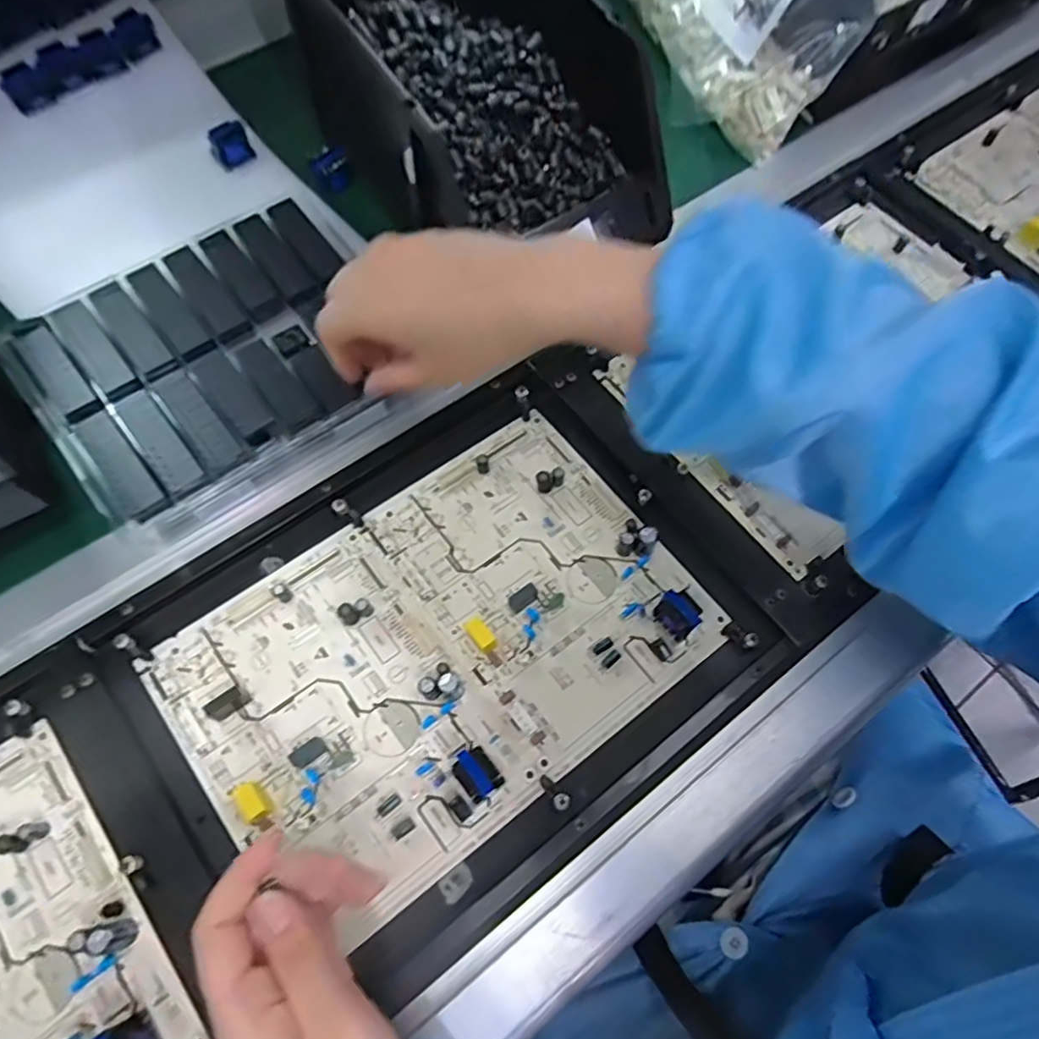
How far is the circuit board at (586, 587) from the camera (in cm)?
38.3
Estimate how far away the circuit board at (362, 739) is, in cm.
34.8
